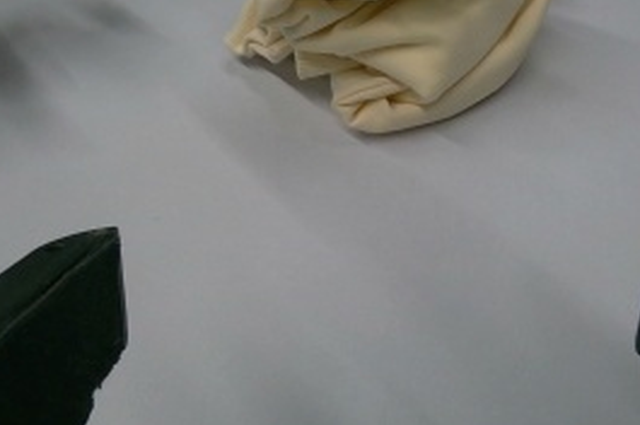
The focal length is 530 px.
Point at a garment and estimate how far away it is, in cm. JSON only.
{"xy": [409, 18], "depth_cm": 20.1}
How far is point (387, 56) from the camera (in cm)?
20.7
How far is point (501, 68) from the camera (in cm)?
22.5
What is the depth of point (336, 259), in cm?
18.7
